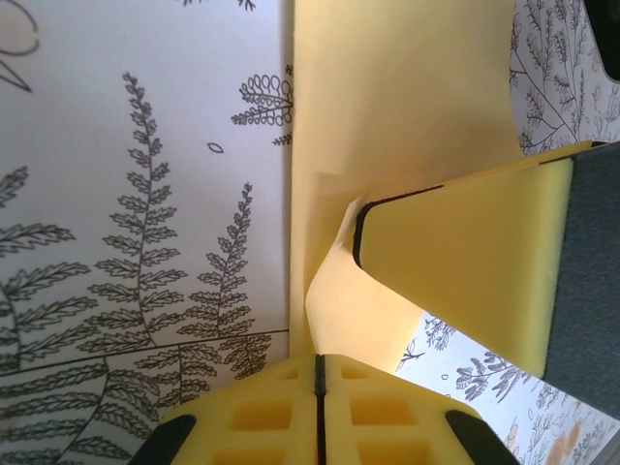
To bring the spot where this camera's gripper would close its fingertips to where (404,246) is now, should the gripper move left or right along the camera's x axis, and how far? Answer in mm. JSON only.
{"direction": "right", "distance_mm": 17}

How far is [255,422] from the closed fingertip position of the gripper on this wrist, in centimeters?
2.5

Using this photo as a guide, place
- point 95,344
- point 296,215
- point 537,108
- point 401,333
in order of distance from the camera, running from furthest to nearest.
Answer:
1. point 537,108
2. point 401,333
3. point 296,215
4. point 95,344

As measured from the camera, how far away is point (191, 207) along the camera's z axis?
0.071 metres

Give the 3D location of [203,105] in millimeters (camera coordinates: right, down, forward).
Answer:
(-20, -24, 69)

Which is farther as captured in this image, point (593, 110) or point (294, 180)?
point (593, 110)

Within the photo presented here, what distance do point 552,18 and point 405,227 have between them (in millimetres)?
134

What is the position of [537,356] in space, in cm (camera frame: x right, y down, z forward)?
(3.6, 2.0, 6.0)

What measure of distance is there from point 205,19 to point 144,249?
4.2 cm

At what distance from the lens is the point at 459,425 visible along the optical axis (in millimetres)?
59

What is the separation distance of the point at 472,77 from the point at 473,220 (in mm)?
72

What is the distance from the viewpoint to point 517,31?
0.133 meters

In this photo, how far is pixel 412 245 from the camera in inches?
2.97

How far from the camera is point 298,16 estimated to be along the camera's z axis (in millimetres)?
78

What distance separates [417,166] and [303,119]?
4.1cm

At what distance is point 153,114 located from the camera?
64 millimetres

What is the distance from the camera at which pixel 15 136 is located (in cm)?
5.3

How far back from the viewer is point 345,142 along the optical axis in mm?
91

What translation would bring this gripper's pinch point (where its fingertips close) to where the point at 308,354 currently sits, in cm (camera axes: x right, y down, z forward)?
(-0.3, -0.6, -0.4)

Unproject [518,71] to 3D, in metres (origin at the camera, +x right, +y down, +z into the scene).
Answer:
(0.076, -0.060, 0.139)

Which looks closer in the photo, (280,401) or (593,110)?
(280,401)

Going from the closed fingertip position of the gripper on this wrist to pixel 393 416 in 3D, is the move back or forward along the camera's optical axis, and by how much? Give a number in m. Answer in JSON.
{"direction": "back", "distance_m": 0.023}

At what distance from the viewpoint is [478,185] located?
66 mm

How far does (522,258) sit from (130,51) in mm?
72

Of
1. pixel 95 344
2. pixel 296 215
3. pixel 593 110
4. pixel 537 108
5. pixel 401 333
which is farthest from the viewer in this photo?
pixel 593 110

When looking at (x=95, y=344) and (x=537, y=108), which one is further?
(x=537, y=108)
